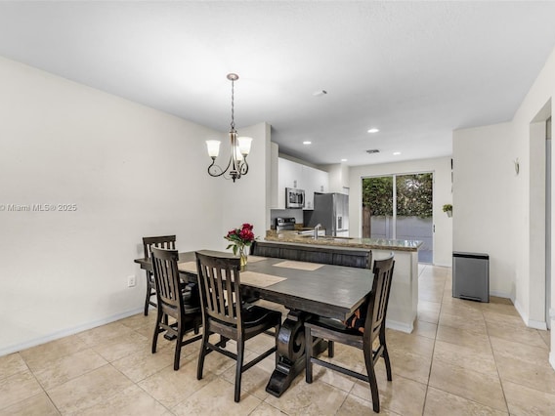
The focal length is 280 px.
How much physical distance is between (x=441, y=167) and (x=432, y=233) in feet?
4.99

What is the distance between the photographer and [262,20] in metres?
1.85

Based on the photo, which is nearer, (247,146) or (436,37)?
(436,37)

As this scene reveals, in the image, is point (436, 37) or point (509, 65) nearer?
point (436, 37)

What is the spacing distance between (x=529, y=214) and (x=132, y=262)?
4.41 m

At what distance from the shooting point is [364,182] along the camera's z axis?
294 inches

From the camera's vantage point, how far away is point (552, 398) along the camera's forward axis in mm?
1922

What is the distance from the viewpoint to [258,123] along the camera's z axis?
3963 millimetres

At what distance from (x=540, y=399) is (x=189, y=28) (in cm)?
344

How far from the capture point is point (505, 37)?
2090mm

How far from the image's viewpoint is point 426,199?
6675 millimetres

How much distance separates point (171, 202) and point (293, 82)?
2.15m

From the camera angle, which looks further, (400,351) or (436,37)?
(400,351)

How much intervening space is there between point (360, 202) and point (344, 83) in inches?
200

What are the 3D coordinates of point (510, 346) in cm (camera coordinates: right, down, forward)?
(213, 127, 266)

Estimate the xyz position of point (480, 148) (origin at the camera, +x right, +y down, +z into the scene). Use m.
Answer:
(2.96, -0.87, 4.22)

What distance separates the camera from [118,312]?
10.1ft

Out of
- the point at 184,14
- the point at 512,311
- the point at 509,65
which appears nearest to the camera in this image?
the point at 184,14

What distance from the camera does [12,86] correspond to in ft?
7.56

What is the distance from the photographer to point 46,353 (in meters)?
2.33

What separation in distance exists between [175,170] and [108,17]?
2052 millimetres

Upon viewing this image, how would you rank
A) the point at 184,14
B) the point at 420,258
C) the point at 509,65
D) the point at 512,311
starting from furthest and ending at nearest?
1. the point at 420,258
2. the point at 512,311
3. the point at 509,65
4. the point at 184,14

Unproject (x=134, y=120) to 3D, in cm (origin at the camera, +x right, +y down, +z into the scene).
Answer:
(-170, -104, 320)
